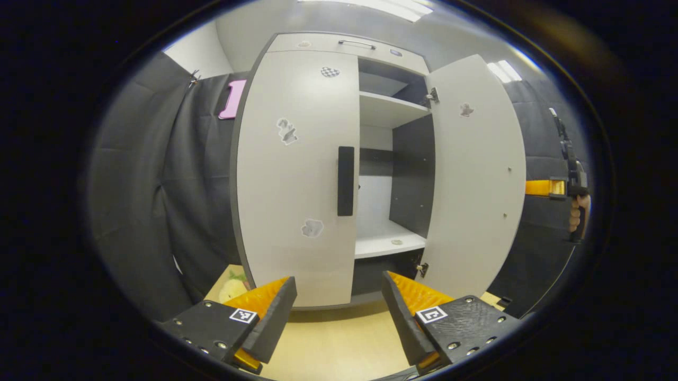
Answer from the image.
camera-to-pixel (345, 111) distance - 34.6 centimetres.
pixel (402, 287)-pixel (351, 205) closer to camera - Pixel (402, 287).
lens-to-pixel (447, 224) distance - 38.8 centimetres.
